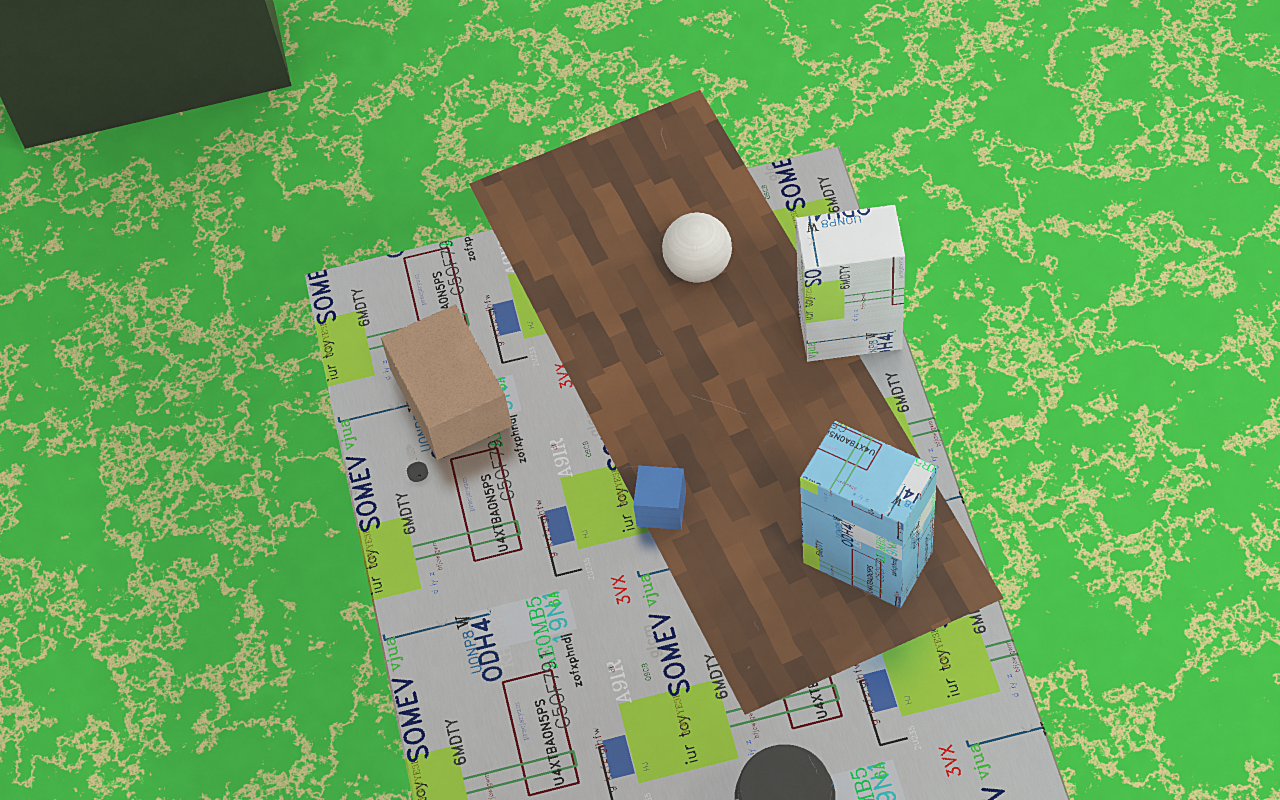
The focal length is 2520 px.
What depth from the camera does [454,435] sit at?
91.78 inches

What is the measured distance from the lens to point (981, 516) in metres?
3.183

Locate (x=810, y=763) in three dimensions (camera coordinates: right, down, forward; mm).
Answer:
(138, 294, 2038)

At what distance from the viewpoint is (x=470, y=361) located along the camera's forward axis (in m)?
2.335

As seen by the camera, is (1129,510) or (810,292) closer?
(810,292)

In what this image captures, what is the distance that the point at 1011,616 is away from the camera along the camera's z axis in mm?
3109

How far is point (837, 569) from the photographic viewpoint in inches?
88.27

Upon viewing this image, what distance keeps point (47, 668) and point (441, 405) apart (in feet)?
3.536

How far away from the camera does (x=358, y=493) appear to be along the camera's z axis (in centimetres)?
234.0

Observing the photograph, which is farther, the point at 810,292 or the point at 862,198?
the point at 862,198

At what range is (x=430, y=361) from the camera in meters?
2.338

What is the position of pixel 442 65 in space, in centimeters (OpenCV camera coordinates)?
(-28.4, -48.0, 361.9)

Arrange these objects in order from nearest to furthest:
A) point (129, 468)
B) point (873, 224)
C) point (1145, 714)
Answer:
point (873, 224) → point (1145, 714) → point (129, 468)

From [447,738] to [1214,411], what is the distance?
4.592ft

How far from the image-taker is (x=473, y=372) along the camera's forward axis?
2.329m

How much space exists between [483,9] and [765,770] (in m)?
1.875

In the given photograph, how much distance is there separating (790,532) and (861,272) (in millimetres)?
244

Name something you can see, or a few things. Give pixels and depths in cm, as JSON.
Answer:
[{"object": "box", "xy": [868, 513], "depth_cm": 212.0}]
